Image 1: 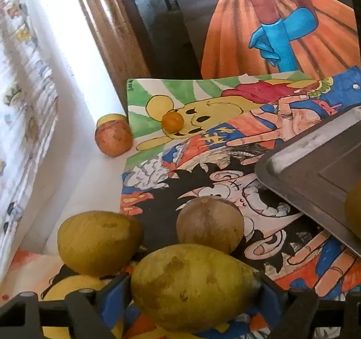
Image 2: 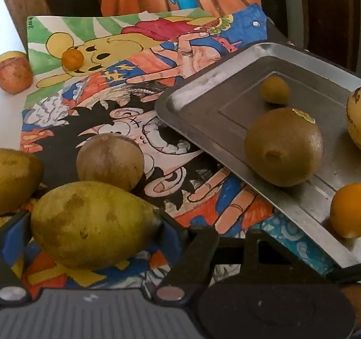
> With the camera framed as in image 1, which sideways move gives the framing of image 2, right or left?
Right
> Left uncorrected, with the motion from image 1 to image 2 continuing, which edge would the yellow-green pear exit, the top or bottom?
Top
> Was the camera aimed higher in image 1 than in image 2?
Yes
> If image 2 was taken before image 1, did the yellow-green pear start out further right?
No
